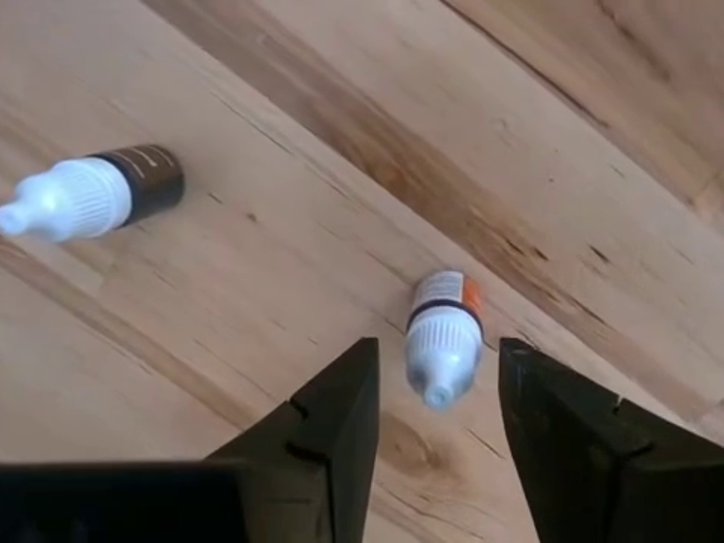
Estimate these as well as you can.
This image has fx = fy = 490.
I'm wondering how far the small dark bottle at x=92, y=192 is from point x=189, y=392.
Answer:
Somewhere around 8 cm.
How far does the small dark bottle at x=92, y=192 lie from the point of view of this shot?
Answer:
About 11 cm from the camera.
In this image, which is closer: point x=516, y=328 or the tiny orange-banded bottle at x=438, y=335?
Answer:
Pretty sure it's the tiny orange-banded bottle at x=438, y=335.
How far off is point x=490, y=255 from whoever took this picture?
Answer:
Somewhere near 13 cm.
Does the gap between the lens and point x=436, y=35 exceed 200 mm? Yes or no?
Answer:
no
